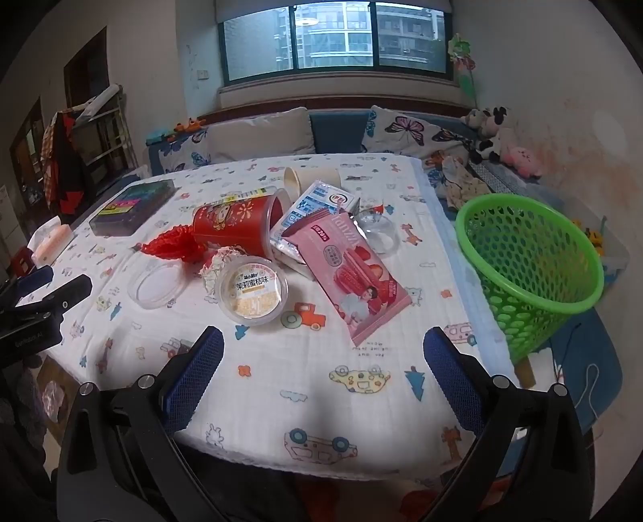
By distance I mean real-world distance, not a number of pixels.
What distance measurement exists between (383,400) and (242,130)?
4.491 ft

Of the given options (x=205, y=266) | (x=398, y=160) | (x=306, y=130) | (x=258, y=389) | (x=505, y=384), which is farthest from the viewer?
(x=306, y=130)

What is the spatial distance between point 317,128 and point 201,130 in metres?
0.713

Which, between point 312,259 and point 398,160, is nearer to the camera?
point 312,259

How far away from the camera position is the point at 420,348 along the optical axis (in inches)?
8.03

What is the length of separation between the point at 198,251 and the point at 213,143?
3.932ft

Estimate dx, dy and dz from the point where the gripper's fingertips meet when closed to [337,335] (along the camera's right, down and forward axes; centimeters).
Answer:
(1.2, 3.5, 9.5)

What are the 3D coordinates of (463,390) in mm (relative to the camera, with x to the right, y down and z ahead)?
(49, 46, 67)

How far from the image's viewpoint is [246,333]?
0.229 meters

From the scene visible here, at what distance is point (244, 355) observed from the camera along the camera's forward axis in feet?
0.688

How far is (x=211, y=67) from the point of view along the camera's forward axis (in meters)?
1.461

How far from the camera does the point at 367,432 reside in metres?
0.151

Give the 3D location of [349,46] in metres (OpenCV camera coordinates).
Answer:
(0.223, -1.793, 1.507)

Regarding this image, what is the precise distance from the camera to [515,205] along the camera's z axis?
1.143 feet

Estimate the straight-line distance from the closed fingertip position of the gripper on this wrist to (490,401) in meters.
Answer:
0.091

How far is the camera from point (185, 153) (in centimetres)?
125.5

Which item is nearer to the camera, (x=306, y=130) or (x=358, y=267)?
(x=358, y=267)

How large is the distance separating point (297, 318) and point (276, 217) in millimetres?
117

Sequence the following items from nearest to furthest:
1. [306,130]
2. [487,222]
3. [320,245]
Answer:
1. [320,245]
2. [487,222]
3. [306,130]

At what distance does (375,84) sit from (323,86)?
411 millimetres

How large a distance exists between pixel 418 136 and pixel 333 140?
1.528 feet

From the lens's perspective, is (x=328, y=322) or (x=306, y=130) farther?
(x=306, y=130)

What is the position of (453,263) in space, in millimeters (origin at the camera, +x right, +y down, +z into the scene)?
(165, 5, 284)

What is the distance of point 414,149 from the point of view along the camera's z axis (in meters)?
1.114

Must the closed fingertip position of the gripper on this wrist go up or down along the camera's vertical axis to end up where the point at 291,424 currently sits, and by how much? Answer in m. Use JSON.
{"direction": "down", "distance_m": 0.092}

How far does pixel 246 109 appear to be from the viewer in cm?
144.3

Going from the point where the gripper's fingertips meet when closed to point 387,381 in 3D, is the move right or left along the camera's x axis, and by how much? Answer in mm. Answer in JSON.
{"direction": "right", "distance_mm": 52}
